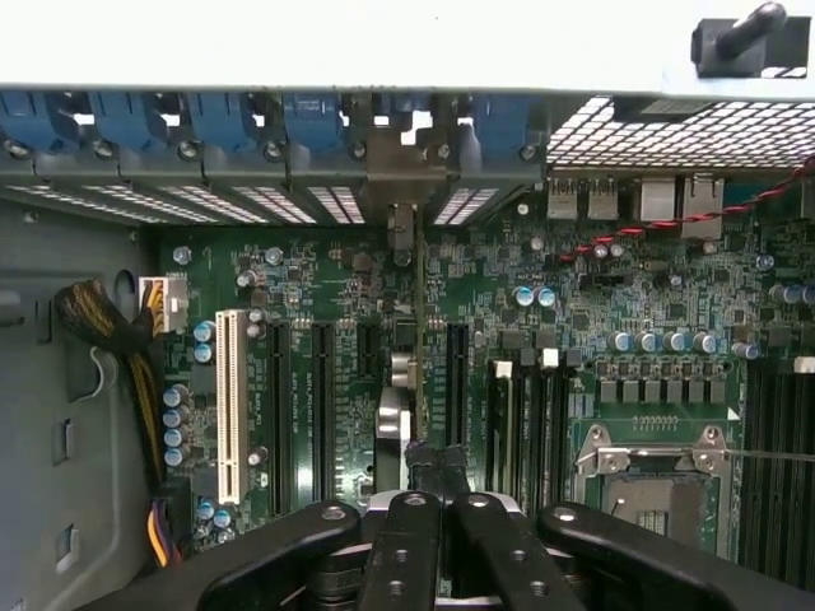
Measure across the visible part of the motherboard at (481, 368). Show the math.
Real span ≈ 27.6 cm
Endpoints: (165, 363), (750, 373)
Span in the image = sqrt((750 - 165)^2 + (373 - 363)^2) = 585 px
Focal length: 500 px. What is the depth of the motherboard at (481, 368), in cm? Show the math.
Distance = focal length * real span / span in the image = 500 * 27.6 / 585 = 23.6 cm
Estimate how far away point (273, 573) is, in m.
0.086
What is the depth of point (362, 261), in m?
0.229
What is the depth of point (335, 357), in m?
0.232
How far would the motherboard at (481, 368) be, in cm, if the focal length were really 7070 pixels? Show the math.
Distance = focal length * real span / span in the image = 7070 * 27.6 / 585 = 333.6 cm
